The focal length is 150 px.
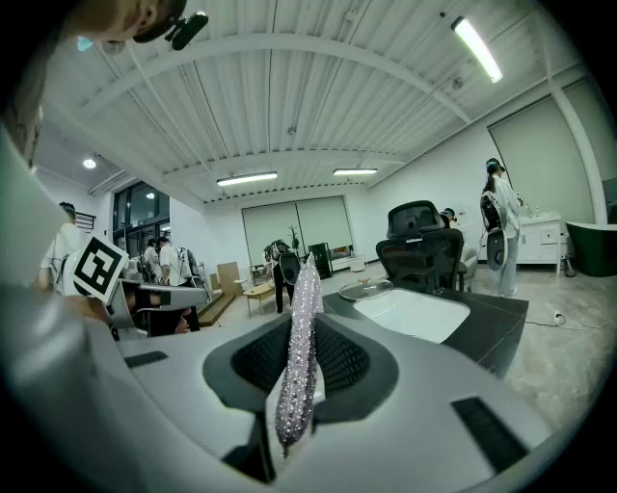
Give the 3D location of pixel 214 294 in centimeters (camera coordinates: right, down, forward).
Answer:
(-269.8, 151.3, 373.2)

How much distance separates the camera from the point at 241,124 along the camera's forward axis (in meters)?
1.635

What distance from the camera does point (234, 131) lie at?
1.723m

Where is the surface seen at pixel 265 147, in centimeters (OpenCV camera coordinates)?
(-73.5, -171.5, 230.1)

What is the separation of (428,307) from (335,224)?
14.691 ft

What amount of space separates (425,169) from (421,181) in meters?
0.309

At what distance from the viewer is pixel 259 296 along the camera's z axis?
2271 millimetres

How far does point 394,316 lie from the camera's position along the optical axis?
1.528 ft

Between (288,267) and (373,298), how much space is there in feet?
5.026

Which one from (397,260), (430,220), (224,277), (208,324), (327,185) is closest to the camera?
(430,220)

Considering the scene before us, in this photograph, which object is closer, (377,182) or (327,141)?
(327,141)

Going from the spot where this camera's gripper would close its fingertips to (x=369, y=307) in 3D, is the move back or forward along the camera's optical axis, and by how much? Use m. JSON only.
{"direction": "forward", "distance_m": 0.479}

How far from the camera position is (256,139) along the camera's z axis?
2.028 meters

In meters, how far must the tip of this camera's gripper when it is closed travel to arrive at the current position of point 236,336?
0.054

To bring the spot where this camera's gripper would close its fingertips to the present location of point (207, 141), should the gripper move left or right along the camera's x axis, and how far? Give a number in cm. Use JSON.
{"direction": "left", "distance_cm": 151.8}

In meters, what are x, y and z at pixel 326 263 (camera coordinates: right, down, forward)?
(0.593, 0.616, 4.287)

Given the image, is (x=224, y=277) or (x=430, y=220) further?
(x=224, y=277)

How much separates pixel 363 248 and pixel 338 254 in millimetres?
891

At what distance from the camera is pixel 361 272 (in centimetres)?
391.4

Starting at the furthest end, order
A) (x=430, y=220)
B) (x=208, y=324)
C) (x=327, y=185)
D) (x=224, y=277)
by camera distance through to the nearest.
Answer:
(x=327, y=185) → (x=224, y=277) → (x=208, y=324) → (x=430, y=220)

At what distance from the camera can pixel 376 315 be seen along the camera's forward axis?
51.0cm

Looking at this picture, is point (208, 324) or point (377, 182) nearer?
point (208, 324)

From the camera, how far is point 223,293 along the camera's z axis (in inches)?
153.40

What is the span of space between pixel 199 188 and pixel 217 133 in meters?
1.933

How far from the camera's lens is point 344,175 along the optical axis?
413.7cm

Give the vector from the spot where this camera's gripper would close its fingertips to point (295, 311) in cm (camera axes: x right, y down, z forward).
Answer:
(-0.1, -0.2, -0.5)

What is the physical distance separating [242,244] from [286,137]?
3.215 metres
